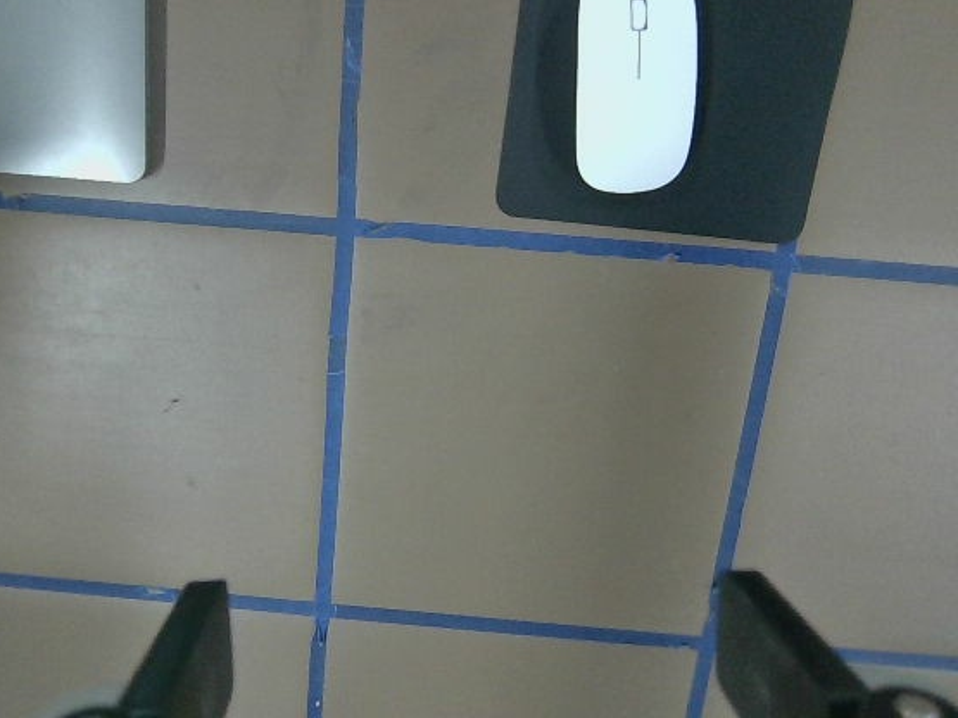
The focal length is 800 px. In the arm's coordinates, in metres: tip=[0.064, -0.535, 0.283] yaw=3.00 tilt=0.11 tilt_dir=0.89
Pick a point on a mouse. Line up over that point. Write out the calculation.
Mouse: at (637, 2)
Going straight down, the gripper lands at: (460, 312)
Error right in the image ≈ 0.087 m
Error up in the image ≈ 0.157 m
Image right, in the arm's axes = (cos(yaw), sin(yaw)) = (cos(3.00), sin(3.00)) = (-0.990, 0.141)
Image up, in the arm's axes = (-sin(yaw), cos(yaw)) = (-0.141, -0.990)
Move = error right × image right + error up × image up = 0.087 × (-0.990, 0.141) + 0.157 × (-0.141, -0.990) = (-0.108, -0.143) m
Goal = tip + move = (0.064, -0.535) + (-0.108, -0.143) = (-0.044, -0.678) m
Length of the move = √((-0.108)² + (-0.143)²) = 0.179 m
Already lined up (within 0.02 m)? 0.179 ≥ 0.02, so no
